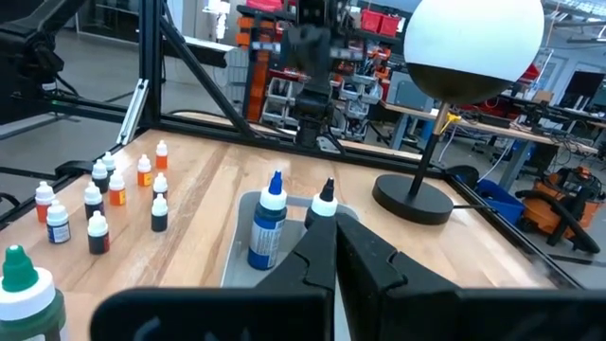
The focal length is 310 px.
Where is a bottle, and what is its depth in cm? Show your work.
Position in the image: (270, 209)
Endpoints: (253, 217), (283, 223)
Span in the image = √((283 - 253)² + (223 - 217)²) = 31 px
Actual span ≈ 3.2 cm
Distance = focal length × actual span / span in the image = 310 × 3.2 / 31 = 32.0 cm
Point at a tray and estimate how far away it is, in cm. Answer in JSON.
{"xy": [242, 276], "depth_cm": 33.7}
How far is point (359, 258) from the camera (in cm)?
7.3
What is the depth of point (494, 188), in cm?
257.4
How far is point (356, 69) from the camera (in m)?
2.13
